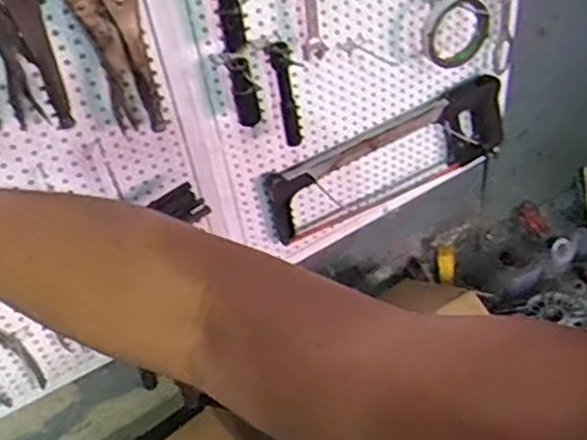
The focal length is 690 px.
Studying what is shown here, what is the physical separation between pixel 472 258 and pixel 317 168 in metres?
0.54

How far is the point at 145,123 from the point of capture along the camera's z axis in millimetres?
752

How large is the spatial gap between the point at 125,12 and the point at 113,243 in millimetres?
311

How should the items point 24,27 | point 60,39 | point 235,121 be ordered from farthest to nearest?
point 235,121
point 60,39
point 24,27

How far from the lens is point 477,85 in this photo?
3.376ft

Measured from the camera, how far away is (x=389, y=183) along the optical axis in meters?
1.08

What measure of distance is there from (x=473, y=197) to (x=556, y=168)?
0.650 ft

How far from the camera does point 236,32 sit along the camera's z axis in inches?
27.44

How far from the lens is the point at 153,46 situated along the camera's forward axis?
71.3 cm

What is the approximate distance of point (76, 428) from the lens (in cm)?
109.5

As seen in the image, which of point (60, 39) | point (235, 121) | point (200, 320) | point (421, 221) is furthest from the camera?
point (421, 221)

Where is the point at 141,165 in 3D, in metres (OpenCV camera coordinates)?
(-0.175, -0.063, 0.801)

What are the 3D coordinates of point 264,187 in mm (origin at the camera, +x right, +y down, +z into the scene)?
(-39, -43, 925)

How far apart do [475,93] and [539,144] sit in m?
0.26

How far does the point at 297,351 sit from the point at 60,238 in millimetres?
170

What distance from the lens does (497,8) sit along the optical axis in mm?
948

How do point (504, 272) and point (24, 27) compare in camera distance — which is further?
point (504, 272)

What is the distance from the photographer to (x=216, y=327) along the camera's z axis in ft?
1.30

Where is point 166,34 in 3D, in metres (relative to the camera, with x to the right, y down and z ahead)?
(-0.131, -0.192, 0.717)

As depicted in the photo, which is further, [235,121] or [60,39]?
[235,121]

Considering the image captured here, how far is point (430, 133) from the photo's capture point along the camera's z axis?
1037 millimetres

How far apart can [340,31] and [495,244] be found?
0.69m
